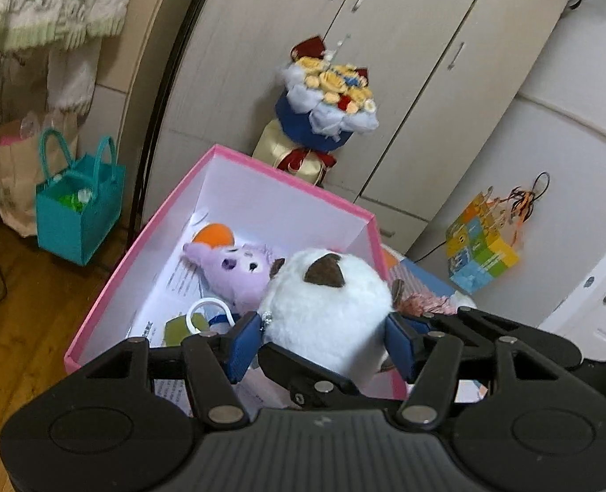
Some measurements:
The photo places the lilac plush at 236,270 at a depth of 11.4 inches.
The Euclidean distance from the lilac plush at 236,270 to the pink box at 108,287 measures 5.4 inches.
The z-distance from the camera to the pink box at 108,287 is 6.3 inches.
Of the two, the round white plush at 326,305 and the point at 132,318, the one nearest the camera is the round white plush at 326,305.
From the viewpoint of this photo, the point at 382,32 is 30.7 inches away.
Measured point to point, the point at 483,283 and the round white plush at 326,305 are 34.2 inches apart.
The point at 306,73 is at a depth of 25.3 inches.
